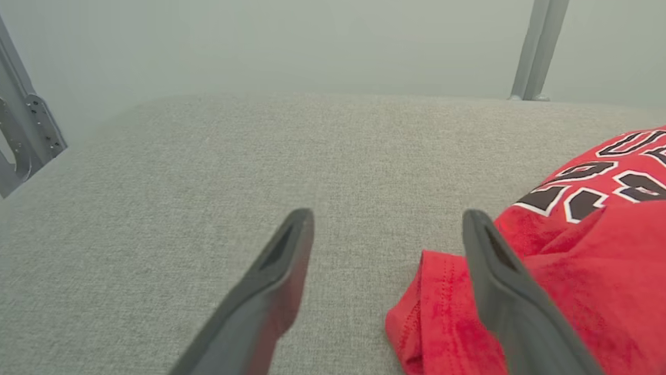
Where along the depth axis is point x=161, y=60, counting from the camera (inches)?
Somewhere near 27.7 in.
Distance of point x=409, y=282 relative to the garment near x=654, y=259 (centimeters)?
Approximately 11.3 cm.
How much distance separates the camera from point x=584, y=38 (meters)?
I'd say 0.646 m.
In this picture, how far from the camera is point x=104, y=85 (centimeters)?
Around 73.7 cm.
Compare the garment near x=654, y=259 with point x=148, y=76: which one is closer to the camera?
Closer: the garment near x=654, y=259
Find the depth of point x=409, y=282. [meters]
Depth: 0.204 m.
